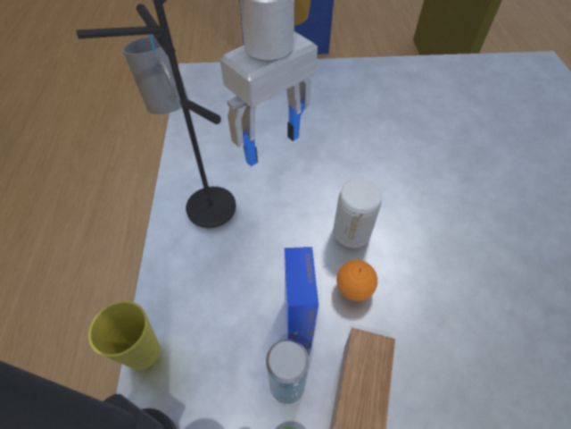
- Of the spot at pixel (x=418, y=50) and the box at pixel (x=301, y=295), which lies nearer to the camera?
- The box at pixel (x=301, y=295).
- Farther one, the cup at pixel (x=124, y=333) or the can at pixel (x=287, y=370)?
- The cup.
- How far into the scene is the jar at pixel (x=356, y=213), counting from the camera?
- 0.636 m.
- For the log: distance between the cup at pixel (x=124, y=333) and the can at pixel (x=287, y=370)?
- 0.280 m.
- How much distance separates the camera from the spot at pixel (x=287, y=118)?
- 0.938 m.
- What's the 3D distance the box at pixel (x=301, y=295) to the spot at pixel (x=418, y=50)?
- 2.284 m.
